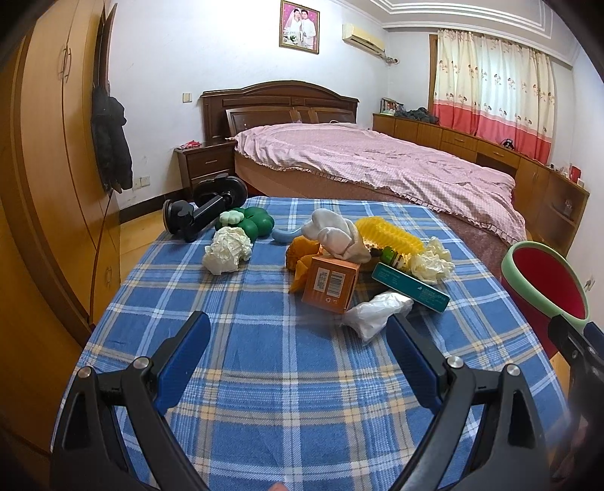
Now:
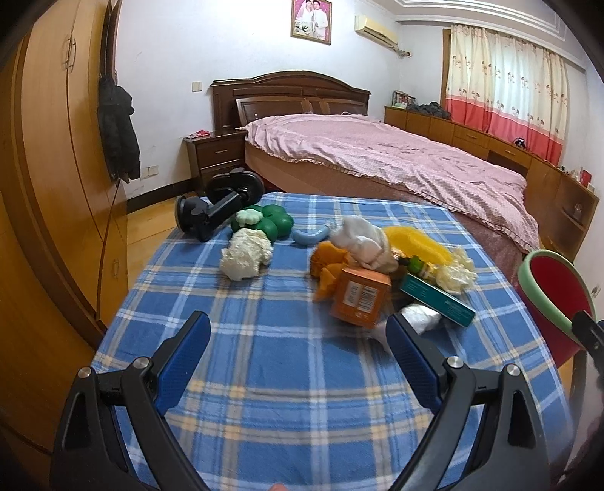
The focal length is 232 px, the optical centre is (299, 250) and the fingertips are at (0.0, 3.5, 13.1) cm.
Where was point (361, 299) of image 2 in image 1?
[329, 284]
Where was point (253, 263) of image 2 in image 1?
[233, 258]
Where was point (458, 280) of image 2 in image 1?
[433, 269]
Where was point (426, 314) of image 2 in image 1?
[398, 300]
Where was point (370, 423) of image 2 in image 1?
[343, 406]
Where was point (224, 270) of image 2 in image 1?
[206, 266]
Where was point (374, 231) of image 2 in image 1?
[344, 223]
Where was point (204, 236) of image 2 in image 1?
[190, 237]
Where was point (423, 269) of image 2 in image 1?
[396, 259]
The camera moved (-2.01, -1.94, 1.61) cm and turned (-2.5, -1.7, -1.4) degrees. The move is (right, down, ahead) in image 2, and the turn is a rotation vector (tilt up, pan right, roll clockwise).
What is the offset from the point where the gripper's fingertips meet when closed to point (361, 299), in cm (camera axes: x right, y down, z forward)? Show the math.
In image 1: (329, 284)
Lens distortion: small
Without the rotation = (329, 284) rotated by (2.5, 1.7, 1.4) degrees = (335, 275)
Disparity in x = 335 − 361 = -26 px
Pixels from centre = 335 − 299 = 36 px
Depth = (focal length × move right − pixels from centre × move ahead) ÷ disparity = (232 × (-2.01) − 36 × 1.61) ÷ (-26) = (-466.32 − 57.96) ÷ (-26) = -524.28 ÷ (-26) = 20.2 cm
Right of the camera ≈ 5.6 cm
Down from the camera ≈ 4.5 cm
Offset = (right, down, depth) − fingertips = (5.6, 4.5, 20.2) − (0.0, 3.5, 13.1) = (5.6, 1.0, 7.1) cm
Between the fingers? no
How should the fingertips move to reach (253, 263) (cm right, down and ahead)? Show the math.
In image 1: (233, 258)
Lens distortion: small
Without the rotation = (233, 258) rotated by (2.5, 1.7, 1.4) degrees = (240, 246)
Disparity in y = 246 − 263 = -17 px
Pixels from centre = 246 − 250 = -4 px
Depth = (focal length × move down − pixels from centre × move ahead) ÷ disparity = (232 × (-1.94) − (-4) × 1.61) ÷ (-17) = (-450.08 − (-6.44)) ÷ (-17) = -443.64 ÷ (-17) = 26.1 cm
Right of the camera = (x − centre x) × depth ÷ focal length = (253 − 299) × 26.1 ÷ 232 = -5.2 cm
Down from the camera = (y − centre y) × depth ÷ focal length = (263 − 250) × 26.1 ÷ 232 = 1.5 cm
Offset = (right, down, depth) − fingertips = (-5.2, 1.5, 26.1) − (0.0, 3.5, 13.1) = (-5.2, -2.0, 13.0) cm
Between the fingers? no
